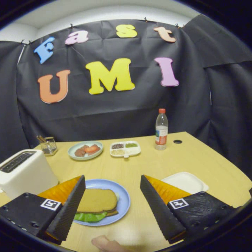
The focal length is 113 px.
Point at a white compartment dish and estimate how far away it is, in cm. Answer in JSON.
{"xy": [125, 149], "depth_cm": 59.5}
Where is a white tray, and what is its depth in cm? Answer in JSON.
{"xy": [186, 182], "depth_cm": 28.0}
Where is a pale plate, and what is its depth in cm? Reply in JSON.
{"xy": [85, 150], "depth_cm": 60.8}
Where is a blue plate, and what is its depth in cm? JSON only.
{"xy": [122, 200], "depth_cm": 24.8}
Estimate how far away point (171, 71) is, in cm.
73.6
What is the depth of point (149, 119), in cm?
87.4
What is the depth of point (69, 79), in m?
0.798
